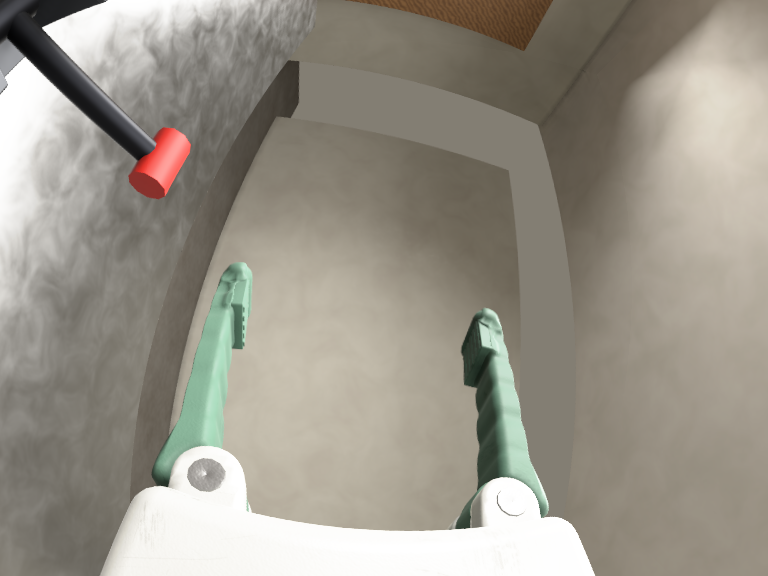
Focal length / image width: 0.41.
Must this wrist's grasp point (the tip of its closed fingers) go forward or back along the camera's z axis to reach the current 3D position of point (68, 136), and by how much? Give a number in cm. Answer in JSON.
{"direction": "forward", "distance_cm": 3.4}

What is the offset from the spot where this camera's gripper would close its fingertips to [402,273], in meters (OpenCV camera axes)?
(0.180, -0.144, 2.681)

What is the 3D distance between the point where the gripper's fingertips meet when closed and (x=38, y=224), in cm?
39.8

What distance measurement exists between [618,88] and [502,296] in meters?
2.25

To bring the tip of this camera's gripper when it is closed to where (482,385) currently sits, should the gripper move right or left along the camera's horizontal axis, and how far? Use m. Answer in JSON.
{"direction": "right", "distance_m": 0.057}

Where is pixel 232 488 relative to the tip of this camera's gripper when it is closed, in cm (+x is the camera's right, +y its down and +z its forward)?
(-2.1, 3.1, -12.2)

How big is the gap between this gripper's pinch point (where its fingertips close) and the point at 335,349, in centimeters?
241.0

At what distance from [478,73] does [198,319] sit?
3.43m

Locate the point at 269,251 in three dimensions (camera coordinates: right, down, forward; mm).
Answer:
(-1025, -327, 2686)

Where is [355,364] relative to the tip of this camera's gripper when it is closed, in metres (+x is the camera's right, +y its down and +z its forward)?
(-0.218, 0.606, 2.318)

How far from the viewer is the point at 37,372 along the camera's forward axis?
0.21 metres

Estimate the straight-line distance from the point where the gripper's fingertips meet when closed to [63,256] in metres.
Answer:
0.41

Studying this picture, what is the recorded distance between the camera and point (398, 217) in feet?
10.05

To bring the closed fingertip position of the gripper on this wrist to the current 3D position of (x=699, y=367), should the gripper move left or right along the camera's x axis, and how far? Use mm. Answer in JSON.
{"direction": "right", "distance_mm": 1596}

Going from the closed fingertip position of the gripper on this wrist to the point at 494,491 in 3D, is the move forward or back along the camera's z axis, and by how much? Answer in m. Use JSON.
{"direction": "back", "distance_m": 0.108}

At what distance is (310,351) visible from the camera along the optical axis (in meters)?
2.46

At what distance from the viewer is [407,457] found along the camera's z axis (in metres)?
2.30

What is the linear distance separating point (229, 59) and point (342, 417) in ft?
7.76

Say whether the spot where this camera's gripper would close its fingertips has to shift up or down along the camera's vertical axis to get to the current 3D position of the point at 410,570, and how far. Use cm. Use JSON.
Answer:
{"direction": "down", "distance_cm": 3.6}

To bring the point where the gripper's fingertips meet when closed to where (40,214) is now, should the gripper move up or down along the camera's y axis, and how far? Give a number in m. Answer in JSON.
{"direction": "up", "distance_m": 0.098}
